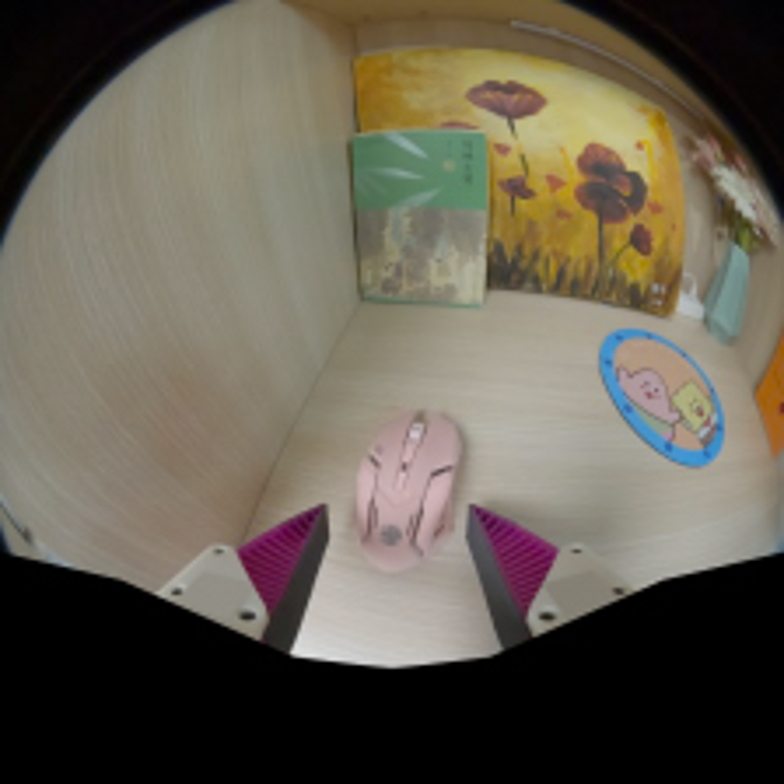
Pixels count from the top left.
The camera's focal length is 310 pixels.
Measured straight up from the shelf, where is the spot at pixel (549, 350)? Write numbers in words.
Zero inches

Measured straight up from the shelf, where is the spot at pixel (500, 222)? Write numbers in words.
Four inches

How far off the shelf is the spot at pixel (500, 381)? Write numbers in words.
Zero inches

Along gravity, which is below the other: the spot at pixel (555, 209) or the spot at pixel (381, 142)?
The spot at pixel (555, 209)

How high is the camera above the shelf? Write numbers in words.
Eight inches

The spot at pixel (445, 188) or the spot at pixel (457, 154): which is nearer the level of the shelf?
The spot at pixel (445, 188)

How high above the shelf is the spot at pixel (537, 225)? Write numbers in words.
Four inches

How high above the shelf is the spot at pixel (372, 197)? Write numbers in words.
Six inches

